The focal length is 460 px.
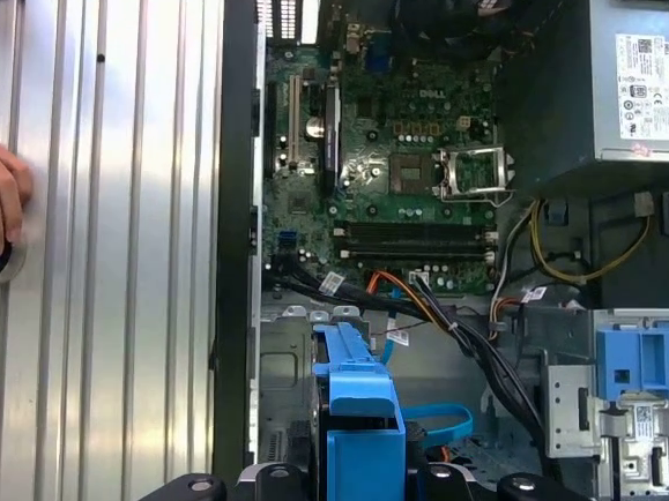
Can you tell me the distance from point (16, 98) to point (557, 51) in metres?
0.501

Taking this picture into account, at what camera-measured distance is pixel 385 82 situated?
467 mm

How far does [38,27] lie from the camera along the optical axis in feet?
1.503

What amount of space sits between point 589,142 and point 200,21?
0.386 m

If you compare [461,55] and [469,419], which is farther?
[461,55]

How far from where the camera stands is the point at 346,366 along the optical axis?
0.459 ft

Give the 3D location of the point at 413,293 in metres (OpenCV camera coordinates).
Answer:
(0.068, 0.038, 0.396)

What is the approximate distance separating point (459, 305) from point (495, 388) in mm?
127

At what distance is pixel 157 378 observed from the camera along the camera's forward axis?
43.1 centimetres

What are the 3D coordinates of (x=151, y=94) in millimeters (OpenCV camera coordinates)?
(-184, -158, 462)

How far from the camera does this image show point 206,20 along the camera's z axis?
0.476 m

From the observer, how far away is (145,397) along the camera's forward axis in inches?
16.86

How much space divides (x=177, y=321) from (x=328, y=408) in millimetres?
347

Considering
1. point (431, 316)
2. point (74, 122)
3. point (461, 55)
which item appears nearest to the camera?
point (431, 316)

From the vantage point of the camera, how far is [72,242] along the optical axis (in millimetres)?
438

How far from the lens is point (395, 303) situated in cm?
38.8

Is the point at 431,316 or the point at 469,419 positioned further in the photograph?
the point at 431,316

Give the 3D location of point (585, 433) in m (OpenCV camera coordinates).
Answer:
(0.167, 0.122, 0.302)

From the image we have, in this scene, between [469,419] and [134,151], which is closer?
[469,419]

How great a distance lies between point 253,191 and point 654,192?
0.328m

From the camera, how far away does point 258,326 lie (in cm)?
28.2

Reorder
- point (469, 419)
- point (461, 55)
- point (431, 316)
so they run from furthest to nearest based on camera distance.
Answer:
1. point (461, 55)
2. point (431, 316)
3. point (469, 419)

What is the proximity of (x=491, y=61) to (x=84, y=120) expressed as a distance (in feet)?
1.346
